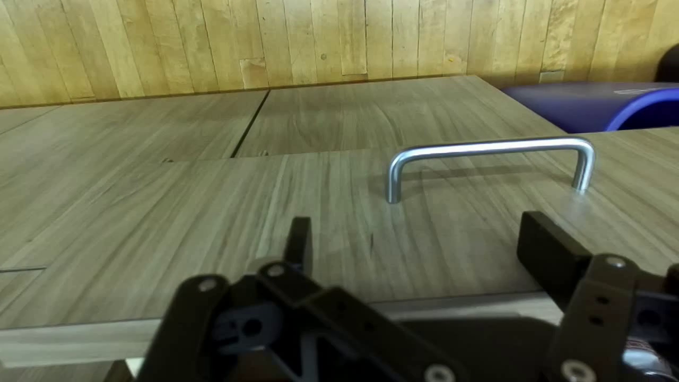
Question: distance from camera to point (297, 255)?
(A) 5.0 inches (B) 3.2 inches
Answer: A

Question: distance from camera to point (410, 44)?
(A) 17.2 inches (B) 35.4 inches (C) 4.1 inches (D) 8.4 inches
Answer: B

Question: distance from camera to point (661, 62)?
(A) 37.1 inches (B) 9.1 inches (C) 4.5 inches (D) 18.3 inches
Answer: A

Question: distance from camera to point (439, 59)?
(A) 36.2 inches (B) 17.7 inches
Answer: A

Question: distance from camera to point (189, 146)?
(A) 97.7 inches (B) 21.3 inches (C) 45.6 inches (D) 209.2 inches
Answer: B

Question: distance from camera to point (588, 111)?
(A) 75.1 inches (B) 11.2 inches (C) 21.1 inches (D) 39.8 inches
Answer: C

